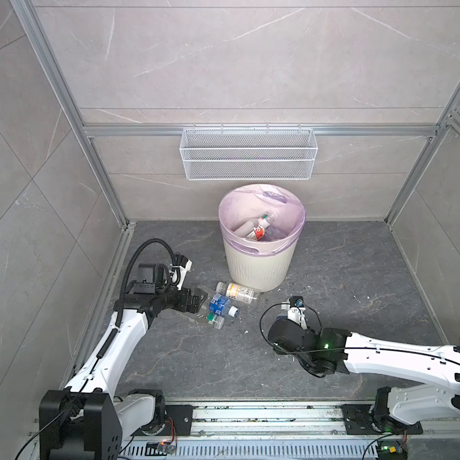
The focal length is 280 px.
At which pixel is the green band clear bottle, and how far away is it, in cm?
(218, 322), 88.6 cm
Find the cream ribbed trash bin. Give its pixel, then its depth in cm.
(270, 273), 90.0 cm
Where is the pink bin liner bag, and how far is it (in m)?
(255, 219), 0.979 m
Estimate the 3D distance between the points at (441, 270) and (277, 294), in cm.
58.3
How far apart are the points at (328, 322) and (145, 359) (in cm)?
59.9
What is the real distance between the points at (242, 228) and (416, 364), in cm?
62.8
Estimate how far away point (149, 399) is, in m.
0.63
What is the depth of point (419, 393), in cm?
56.8
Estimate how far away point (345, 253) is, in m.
1.12
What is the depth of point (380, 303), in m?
0.98
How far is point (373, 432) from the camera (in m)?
0.73
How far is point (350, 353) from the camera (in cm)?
52.6
